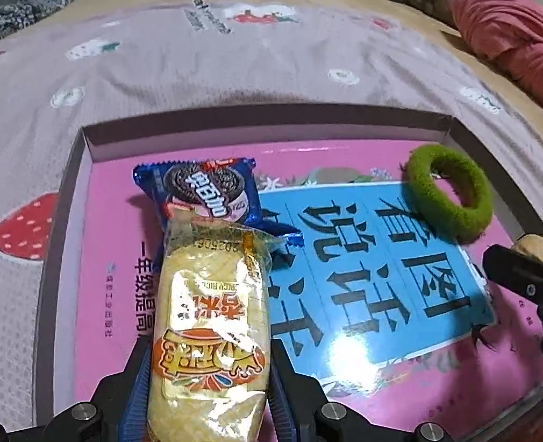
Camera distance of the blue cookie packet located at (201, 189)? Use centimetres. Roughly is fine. approx. 16 cm
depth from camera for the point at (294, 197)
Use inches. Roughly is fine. approx. 8 in
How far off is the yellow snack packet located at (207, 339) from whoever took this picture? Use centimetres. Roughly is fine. approx. 10 cm
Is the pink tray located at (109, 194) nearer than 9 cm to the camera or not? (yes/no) no
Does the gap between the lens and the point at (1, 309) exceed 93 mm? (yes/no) yes
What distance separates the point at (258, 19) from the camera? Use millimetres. approx. 475 mm
